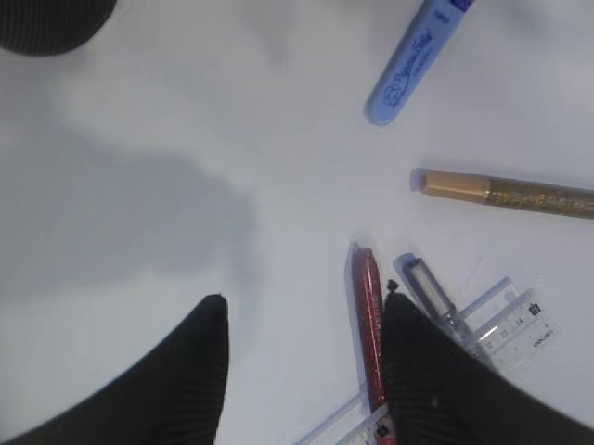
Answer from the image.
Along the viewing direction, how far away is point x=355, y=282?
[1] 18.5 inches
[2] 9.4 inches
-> 2
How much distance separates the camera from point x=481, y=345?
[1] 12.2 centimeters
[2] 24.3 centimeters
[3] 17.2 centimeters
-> 2
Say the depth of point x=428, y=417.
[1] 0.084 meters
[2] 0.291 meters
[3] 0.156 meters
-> 1
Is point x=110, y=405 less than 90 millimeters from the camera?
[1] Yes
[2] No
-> 1
